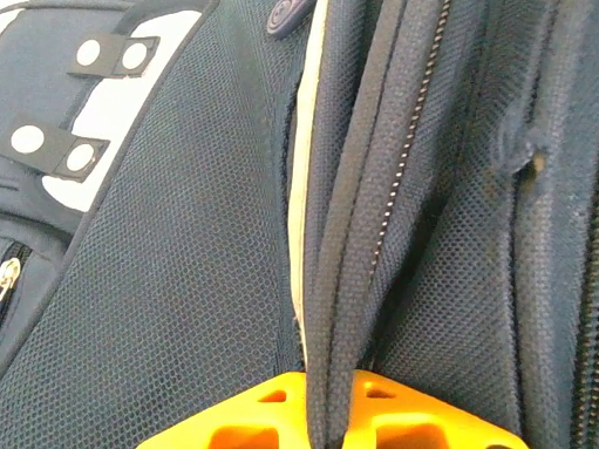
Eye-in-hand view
Checking: how far is point (19, 206) from point (317, 434)? Give it in cm. Just the number.
Answer:
20.5
In this image, which is closer: point (317, 434) or point (19, 206)?
Answer:
point (317, 434)
Has point (502, 322) got more than 3 cm of space between it and the camera? Yes or no?
Answer:
Yes
In this photo, does point (570, 1) lie less than 20 cm from the point the shot was taken from? Yes or no?
Answer:
Yes
Taking depth into account, what's the distance between point (460, 63) and point (451, 415)? Give it in cm. Just the number.
Answer:
5.8
What's the spatial distance between point (570, 1) and point (488, 38)? Give it in cm. Just the number.
Answer:
1.4
does point (460, 63) exceed 4 cm in distance from the camera
Yes or no?
Answer:
Yes
